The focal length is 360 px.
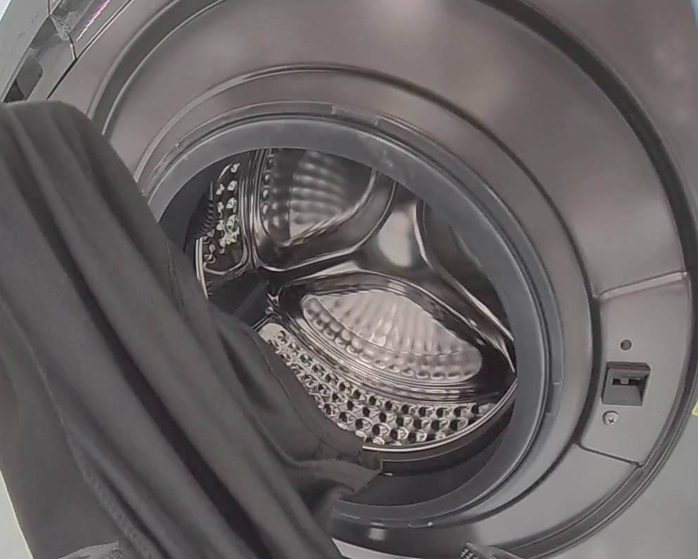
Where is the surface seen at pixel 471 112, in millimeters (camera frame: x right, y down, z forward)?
(51, -70, 149)

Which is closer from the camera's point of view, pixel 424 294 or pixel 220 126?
pixel 220 126

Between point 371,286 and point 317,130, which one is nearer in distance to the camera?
point 317,130

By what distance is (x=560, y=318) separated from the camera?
162 mm

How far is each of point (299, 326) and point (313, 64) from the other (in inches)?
18.54

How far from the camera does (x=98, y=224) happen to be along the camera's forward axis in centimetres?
10.9

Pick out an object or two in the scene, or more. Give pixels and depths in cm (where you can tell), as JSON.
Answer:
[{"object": "drum", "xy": [366, 347], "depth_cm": 56.8}, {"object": "garment", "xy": [170, 418]}]

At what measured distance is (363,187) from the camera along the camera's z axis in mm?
475

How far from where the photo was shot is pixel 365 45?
0.498 ft

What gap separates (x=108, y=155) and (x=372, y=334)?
47.8 cm

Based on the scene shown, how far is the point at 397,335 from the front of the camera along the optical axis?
0.545m

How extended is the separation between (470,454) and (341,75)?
27.2 centimetres

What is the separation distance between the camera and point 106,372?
103mm

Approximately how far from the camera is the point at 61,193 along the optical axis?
4.00 inches

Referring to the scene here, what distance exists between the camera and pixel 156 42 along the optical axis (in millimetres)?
178

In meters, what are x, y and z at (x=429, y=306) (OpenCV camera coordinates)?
(0.111, 0.035, 0.504)

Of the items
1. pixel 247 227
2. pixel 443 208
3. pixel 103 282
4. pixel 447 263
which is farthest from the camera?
pixel 247 227
